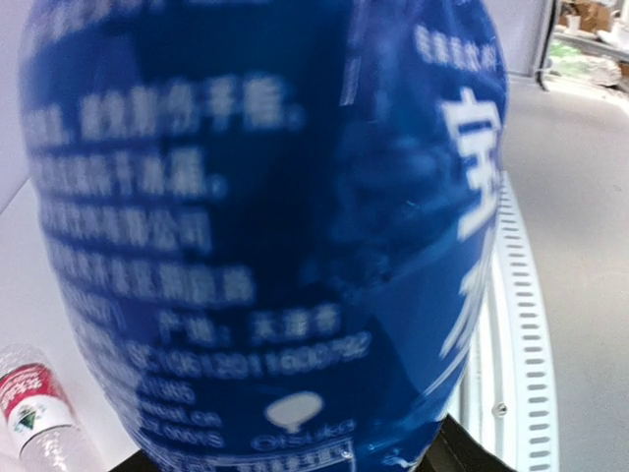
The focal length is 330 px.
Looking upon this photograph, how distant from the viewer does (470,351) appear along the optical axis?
0.240 meters

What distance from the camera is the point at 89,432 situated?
0.221 metres

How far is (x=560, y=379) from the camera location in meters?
0.206

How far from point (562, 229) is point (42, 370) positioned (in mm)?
559

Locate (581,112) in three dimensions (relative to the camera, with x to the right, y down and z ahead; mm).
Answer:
(497, -217, 452)

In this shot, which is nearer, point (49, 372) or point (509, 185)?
point (49, 372)

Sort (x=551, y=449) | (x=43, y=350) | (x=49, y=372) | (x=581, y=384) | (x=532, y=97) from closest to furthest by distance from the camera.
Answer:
(x=551, y=449)
(x=581, y=384)
(x=49, y=372)
(x=43, y=350)
(x=532, y=97)

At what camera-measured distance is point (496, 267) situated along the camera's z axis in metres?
0.285

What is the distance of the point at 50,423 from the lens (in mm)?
181

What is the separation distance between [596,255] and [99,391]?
0.528 metres

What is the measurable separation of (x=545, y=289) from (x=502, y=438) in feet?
0.481

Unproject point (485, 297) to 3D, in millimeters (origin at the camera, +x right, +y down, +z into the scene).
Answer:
(154, 60, 268)

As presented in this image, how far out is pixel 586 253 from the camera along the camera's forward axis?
0.913 feet

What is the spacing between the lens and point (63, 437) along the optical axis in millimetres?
179

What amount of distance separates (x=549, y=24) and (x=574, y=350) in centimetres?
58.3

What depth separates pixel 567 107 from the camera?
464 mm

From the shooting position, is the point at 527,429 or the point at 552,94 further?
the point at 552,94
